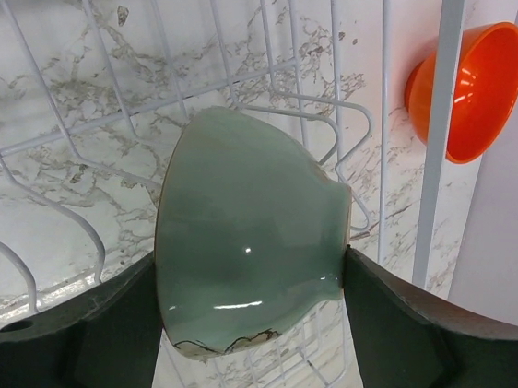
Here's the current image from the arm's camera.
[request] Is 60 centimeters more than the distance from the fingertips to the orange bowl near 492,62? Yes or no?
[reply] Yes
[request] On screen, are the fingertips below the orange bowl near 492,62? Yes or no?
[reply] Yes
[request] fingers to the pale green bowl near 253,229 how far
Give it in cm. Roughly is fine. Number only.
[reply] 3
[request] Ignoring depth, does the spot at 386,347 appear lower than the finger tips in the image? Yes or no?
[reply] Yes
